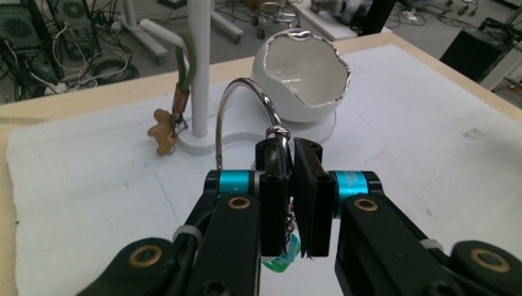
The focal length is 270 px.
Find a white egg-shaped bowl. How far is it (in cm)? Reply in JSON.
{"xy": [299, 68], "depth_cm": 41.5}
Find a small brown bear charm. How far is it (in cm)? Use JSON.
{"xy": [160, 131], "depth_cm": 32.3}
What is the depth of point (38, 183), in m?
0.282
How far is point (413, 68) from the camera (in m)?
0.615
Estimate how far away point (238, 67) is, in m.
0.521
